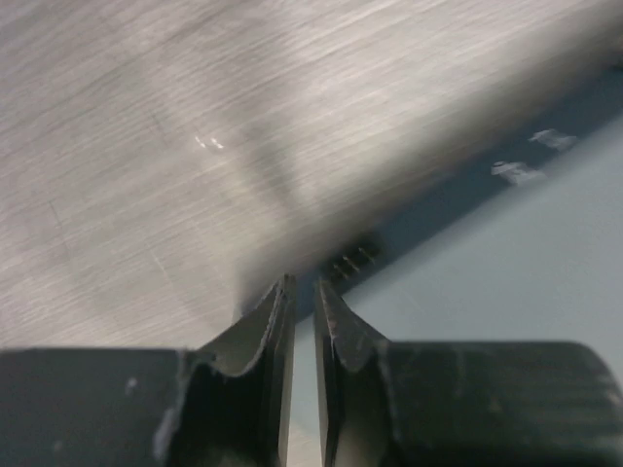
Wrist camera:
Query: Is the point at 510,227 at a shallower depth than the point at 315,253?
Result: yes
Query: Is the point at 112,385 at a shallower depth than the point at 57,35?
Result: yes
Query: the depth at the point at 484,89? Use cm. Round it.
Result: 16 cm
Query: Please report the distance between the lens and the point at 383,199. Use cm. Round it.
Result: 18 cm
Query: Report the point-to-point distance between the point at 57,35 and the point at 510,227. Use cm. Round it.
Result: 18 cm
